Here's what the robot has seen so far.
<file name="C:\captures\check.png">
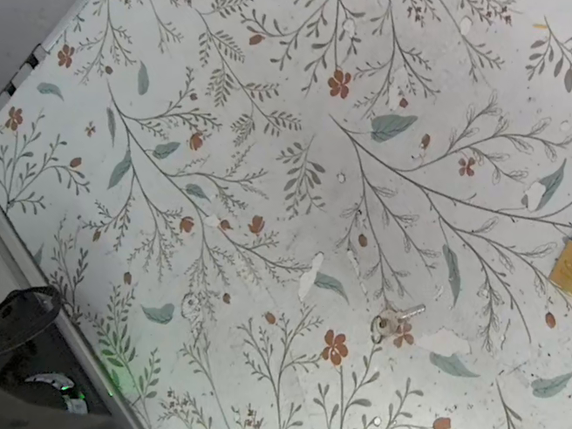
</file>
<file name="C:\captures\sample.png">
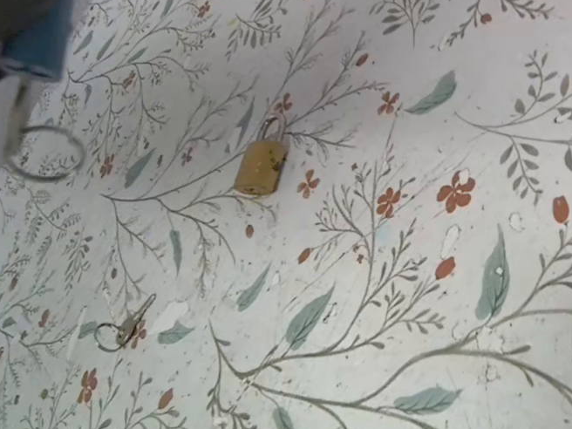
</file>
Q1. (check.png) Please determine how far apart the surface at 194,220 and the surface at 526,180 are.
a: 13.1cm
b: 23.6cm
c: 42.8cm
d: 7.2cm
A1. b

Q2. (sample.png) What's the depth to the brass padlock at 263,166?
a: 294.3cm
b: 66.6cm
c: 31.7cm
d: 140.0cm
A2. c

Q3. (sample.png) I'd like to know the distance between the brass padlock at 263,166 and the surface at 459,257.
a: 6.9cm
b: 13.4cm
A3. b

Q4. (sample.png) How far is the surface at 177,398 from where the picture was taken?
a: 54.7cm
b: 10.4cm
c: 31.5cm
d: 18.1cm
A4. c

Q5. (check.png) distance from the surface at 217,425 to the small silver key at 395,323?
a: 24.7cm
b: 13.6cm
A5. b

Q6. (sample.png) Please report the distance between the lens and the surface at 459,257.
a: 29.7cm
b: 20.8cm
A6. b

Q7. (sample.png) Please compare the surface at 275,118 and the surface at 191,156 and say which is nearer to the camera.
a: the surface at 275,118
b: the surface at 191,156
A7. a

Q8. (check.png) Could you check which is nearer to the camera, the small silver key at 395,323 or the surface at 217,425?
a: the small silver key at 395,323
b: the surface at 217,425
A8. a

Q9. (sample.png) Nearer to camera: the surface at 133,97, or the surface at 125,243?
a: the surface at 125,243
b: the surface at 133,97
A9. a

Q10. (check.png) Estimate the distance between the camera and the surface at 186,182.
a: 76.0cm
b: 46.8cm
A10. b

